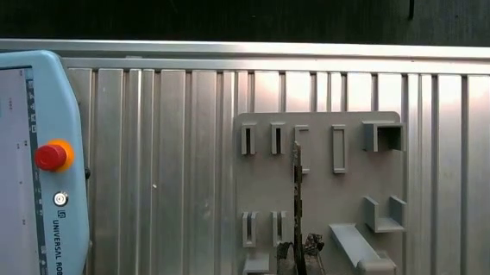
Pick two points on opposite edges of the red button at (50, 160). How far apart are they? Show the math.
True span ≈ 2.7 cm
Edge pixels: (50, 145), (50, 170)
Span in the image = 170 - 145 = 25 px
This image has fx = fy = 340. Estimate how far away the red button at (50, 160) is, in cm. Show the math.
Distance = focal length × true span / span in the image = 340 × 2.7 / 25 = 36.7 cm
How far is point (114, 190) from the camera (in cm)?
42.8
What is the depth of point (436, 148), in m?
0.44
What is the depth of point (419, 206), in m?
0.44
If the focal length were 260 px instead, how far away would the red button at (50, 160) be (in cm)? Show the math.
Distance = focal length × true span / span in the image = 260 × 2.7 / 25 = 28.1 cm
